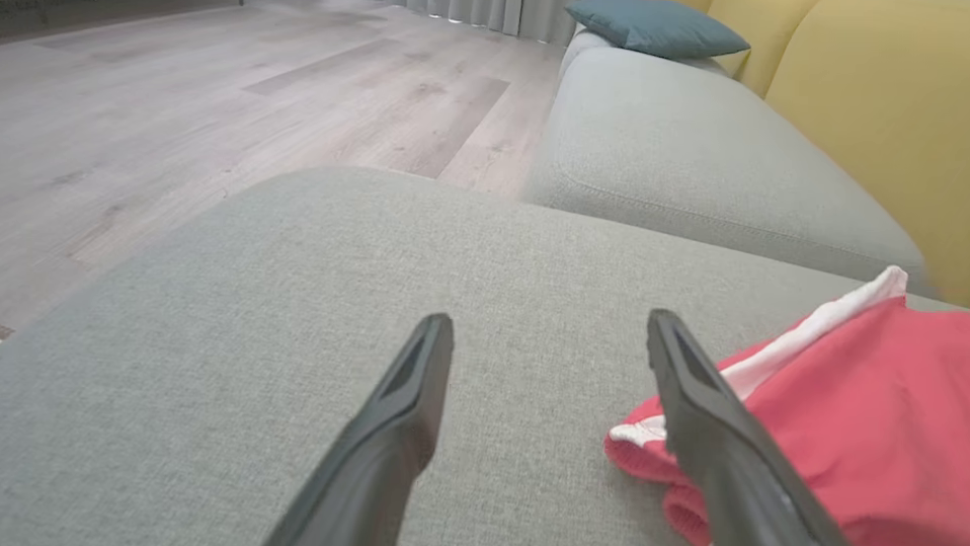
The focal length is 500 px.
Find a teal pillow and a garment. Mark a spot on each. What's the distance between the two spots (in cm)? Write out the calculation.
Teal pillow: pixel (656, 27), depth ≈ 153.2 cm
Garment: pixel (936, 441), depth ≈ 22.8 cm
Gap in the image plane ≈ 89.0 cm
Depth gap = 153.2 − 22.8 = 130.4 cm
Straight-line distance = √(gap in the image plane² + depth gap²) = √(89.0² + 130.4²) = 157.9 cm
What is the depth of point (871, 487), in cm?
18.4
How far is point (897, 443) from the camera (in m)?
0.205
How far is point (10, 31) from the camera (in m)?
1.539
